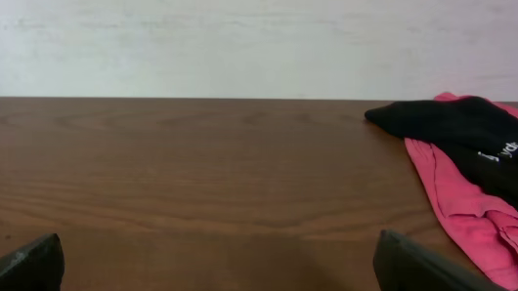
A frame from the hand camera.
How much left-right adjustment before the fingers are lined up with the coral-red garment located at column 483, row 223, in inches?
10.1 in to the right
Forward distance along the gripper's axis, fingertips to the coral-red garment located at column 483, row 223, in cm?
17.4 cm
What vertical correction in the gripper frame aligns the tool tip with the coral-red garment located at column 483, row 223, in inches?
5.0 in down
